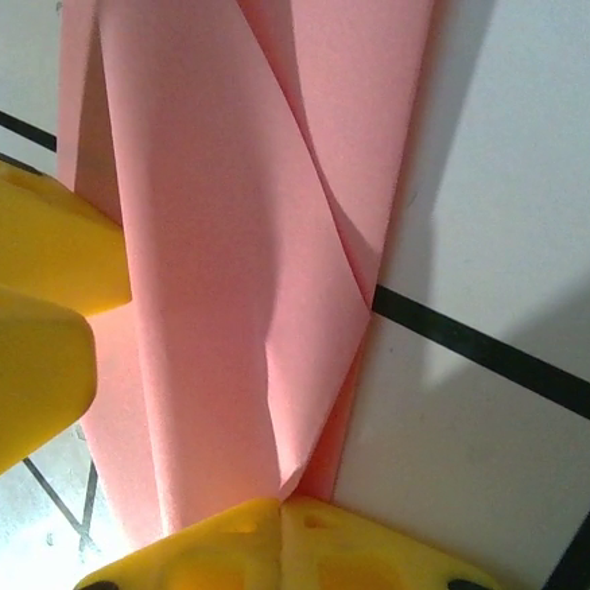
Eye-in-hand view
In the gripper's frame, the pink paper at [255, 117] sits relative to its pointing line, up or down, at 6.5cm up.
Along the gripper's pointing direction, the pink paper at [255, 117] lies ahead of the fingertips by 2.1cm.
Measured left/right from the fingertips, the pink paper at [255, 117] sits 0.4cm left.
